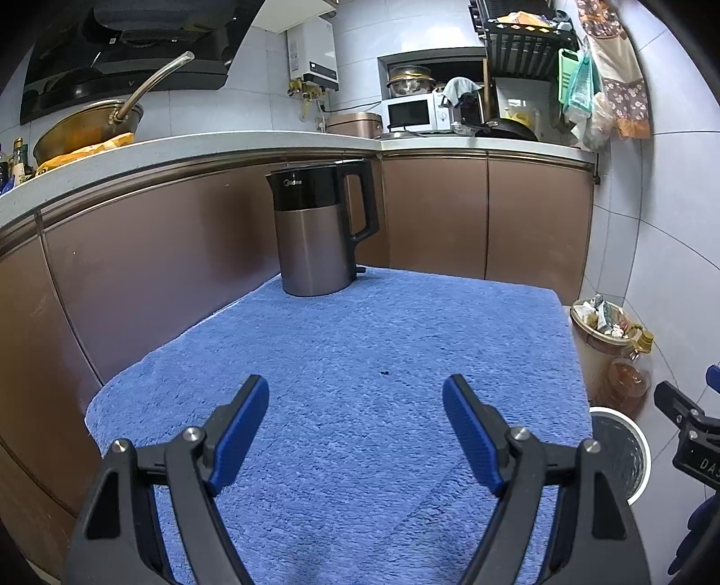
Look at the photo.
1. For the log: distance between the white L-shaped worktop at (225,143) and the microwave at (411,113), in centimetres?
About 134.8 cm.
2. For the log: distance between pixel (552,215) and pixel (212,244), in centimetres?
About 113.0 cm.
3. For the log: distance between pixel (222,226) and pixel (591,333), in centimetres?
About 98.7 cm.
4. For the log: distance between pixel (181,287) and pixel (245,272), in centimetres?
About 15.9 cm.
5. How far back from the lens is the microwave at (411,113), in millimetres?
About 1335 mm.
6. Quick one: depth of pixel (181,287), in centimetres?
About 42.6 cm.
